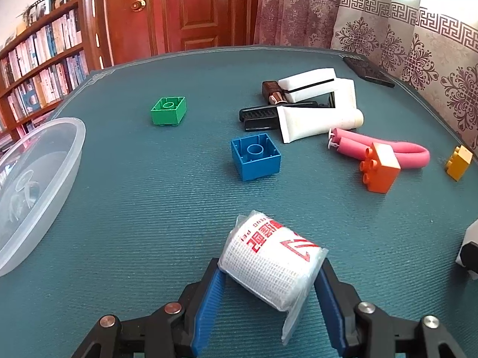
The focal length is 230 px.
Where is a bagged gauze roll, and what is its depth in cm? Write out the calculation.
Pixel: (272, 262)
Opposite edges: (221, 252), (307, 297)
Apparent span = √((307 − 221)² + (297 − 252)²) = 97 px
Actual span ≈ 4.4 cm
Distance = focal length × actual span / apparent span = 230 × 4.4 / 97 = 10.4 cm
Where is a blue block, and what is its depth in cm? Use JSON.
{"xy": [255, 156], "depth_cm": 17.5}
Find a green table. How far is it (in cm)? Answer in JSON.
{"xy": [143, 219], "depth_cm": 15.4}
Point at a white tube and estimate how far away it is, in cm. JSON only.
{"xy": [318, 122], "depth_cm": 22.0}
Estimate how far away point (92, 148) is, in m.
0.204
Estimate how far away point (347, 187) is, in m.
0.187
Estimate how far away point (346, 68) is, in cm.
41.1
